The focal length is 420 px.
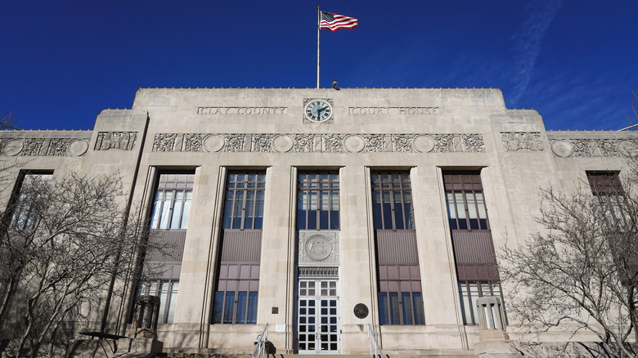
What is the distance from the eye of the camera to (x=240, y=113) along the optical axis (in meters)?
24.7

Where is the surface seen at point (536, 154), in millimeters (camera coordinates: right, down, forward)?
(12144, -1395, 23406)

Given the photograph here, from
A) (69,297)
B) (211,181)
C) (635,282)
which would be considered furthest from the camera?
(211,181)

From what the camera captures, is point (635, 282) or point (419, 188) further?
point (419, 188)

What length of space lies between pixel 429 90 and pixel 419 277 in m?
11.3

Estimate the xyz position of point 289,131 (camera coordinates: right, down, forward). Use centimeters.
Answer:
(-172, -276, 2412)

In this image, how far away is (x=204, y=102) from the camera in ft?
81.8

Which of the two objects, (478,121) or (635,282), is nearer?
(635,282)

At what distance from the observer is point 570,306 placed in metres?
16.3

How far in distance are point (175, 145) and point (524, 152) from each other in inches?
775

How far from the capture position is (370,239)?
21.5 m

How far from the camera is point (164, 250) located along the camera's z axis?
2127 centimetres

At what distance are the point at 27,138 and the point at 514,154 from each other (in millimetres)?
27968

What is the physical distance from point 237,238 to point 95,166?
889 centimetres

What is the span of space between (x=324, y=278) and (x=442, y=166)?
902 centimetres

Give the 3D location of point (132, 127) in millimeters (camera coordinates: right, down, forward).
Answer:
(-10702, -2974, 23969)

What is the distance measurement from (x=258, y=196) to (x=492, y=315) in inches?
507

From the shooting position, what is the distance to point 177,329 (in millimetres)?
19438

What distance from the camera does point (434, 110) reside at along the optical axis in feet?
81.5

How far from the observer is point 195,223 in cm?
2172

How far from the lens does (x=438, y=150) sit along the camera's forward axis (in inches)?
934

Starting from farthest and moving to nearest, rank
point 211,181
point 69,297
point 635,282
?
point 211,181 > point 69,297 > point 635,282
